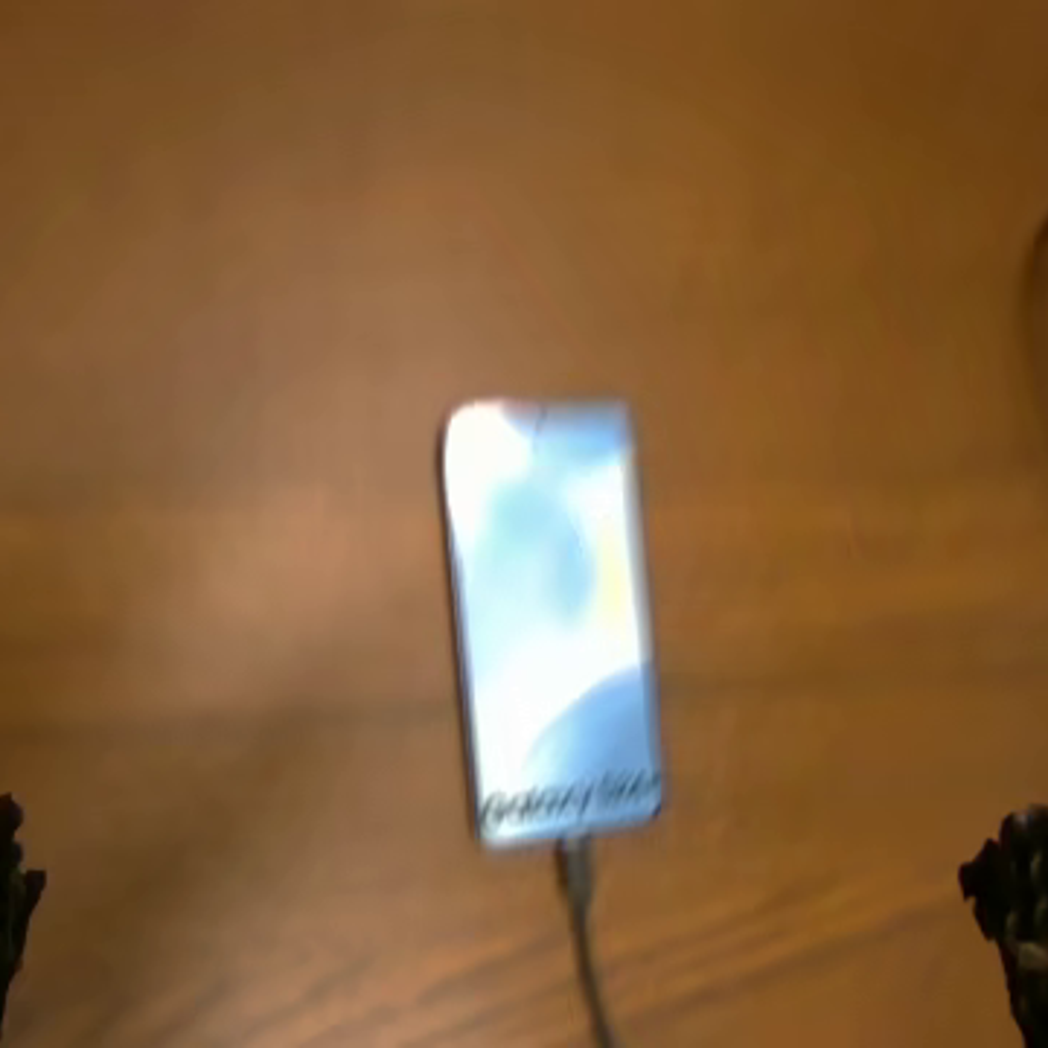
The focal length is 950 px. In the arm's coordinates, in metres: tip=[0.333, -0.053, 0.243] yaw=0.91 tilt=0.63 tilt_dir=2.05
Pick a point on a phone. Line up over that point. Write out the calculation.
Phone: at (537, 455)
Spot straight below the gripper: (260, 692)
Offset right in the picture ≈ 0.102 m
Offset up in the picture ≈ 0.092 m
Picture right, in the arm's axes = (cos(yaw), sin(yaw)) = (cos(0.91), sin(0.91)) = (0.614, 0.790)
Picture up, in the arm's axes = (-sin(yaw), cos(yaw)) = (-0.790, 0.614)
Move = offset right × picture right + offset up × picture up = 0.102 × (0.614, 0.790) + 0.092 × (-0.790, 0.614) = (-0.010, 0.137) m
New position = tip + move = (0.333, -0.053) + (-0.010, 0.137) = (0.323, 0.084) m
Length of the move = √((-0.010)² + 0.137²) = 0.137 m
Lined up before moving (within 0.02 m)? 0.137 ≥ 0.02, so no
